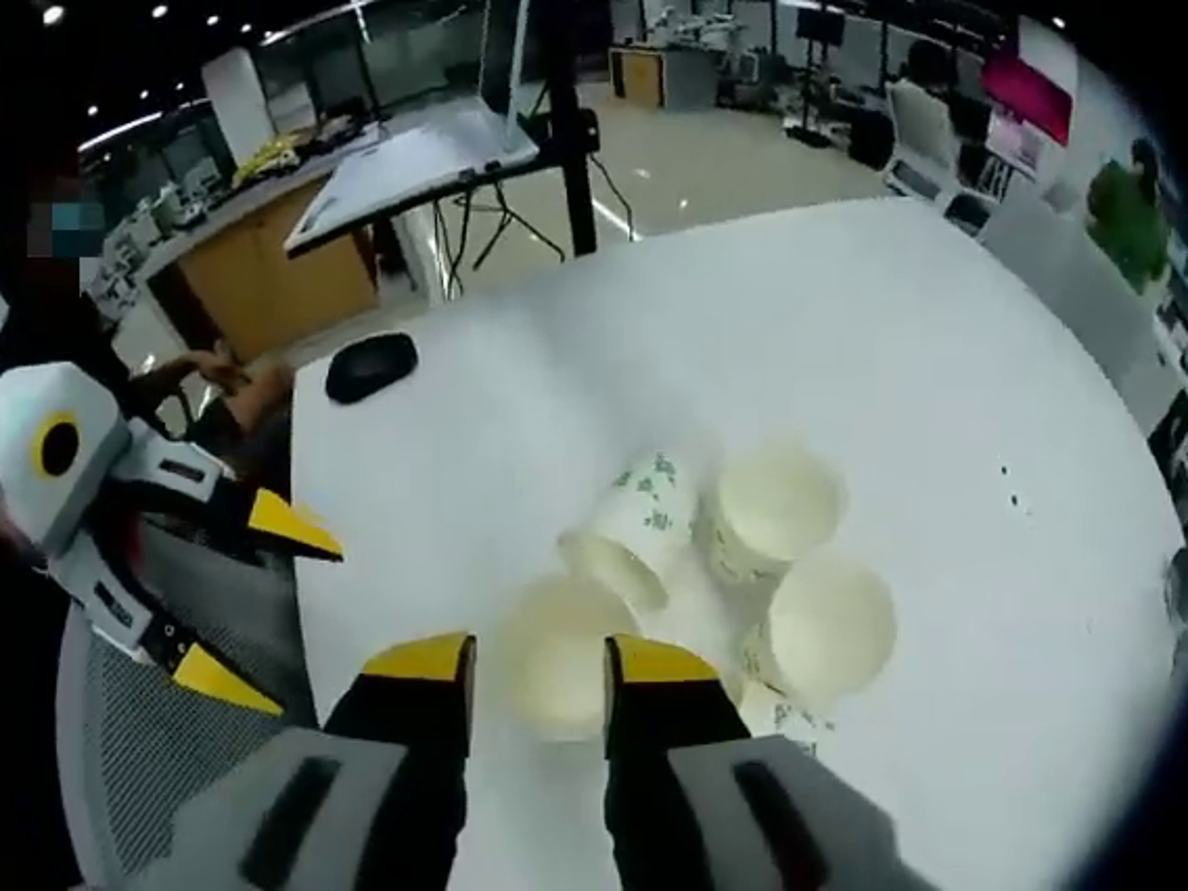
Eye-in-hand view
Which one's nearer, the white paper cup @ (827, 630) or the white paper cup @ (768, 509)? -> The white paper cup @ (827, 630).
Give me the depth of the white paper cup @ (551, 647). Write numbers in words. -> One hundred seventy-six millimetres.
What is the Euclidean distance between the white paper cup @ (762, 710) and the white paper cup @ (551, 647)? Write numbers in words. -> One hundred five millimetres.
